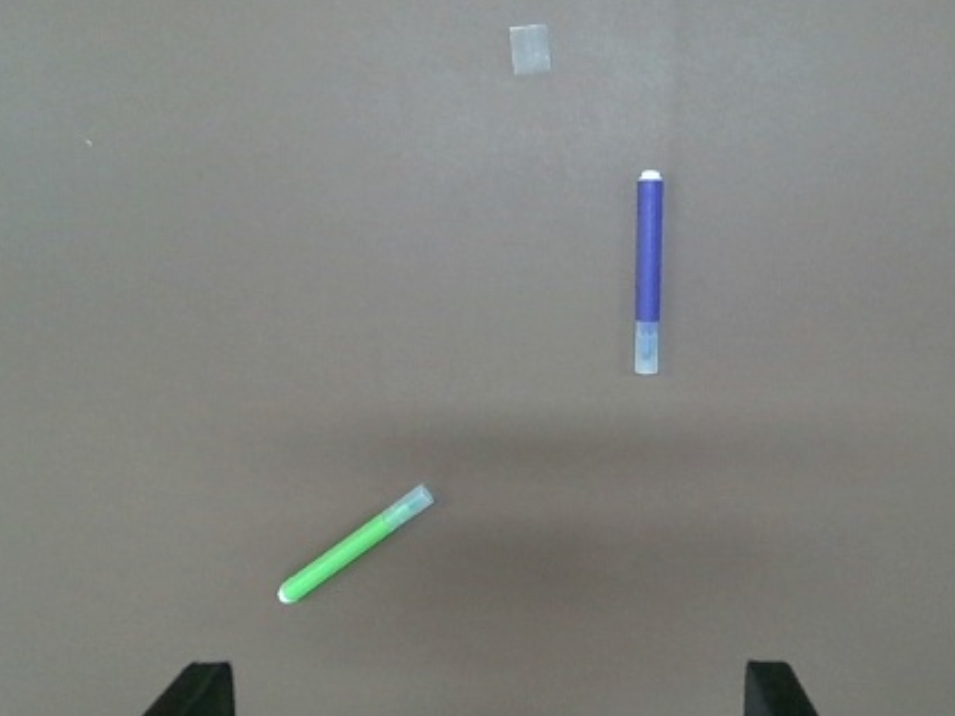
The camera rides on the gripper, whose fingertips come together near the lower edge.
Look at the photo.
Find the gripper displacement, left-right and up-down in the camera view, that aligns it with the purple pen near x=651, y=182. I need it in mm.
I'd say 78 mm to the right and 138 mm up.
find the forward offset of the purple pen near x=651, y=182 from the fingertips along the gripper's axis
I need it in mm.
The purple pen near x=651, y=182: 411 mm.
